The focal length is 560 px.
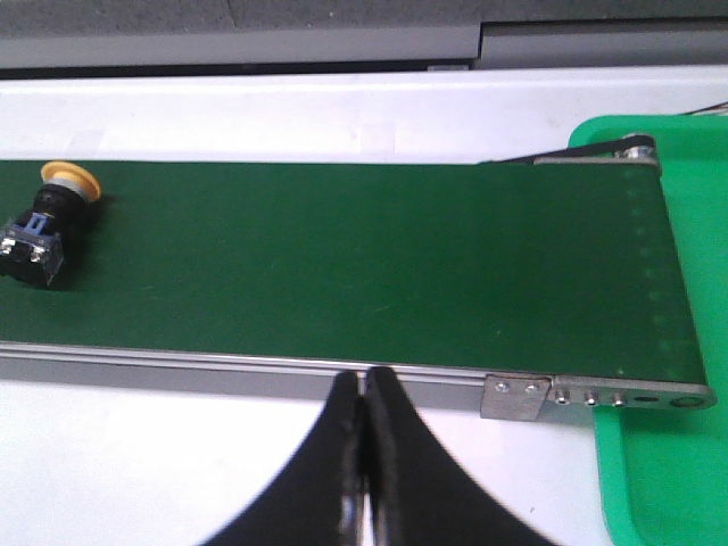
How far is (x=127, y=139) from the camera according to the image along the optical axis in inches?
20.62

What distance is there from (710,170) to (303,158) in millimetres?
326

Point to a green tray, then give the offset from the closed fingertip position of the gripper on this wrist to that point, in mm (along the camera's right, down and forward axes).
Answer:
(671, 455), offset (180, 83, 215)

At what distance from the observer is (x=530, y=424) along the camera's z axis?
352 mm

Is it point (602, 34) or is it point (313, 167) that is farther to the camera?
point (602, 34)

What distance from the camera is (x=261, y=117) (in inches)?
20.71

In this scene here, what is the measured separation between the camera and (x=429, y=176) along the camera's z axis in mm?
379

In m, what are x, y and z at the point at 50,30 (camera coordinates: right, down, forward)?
(-0.294, -0.218, 0.537)

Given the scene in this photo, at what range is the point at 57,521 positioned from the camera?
0.347m

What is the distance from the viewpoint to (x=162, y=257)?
0.366 m

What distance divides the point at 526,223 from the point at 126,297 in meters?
0.254

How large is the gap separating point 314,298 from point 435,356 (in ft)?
0.265

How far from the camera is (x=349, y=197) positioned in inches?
14.88

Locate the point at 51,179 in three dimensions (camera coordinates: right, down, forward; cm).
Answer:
(-20.4, -5.3, 37.4)

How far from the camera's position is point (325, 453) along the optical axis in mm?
81

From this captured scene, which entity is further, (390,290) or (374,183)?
(374,183)

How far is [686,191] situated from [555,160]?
0.425 ft

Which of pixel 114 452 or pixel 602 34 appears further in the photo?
pixel 602 34
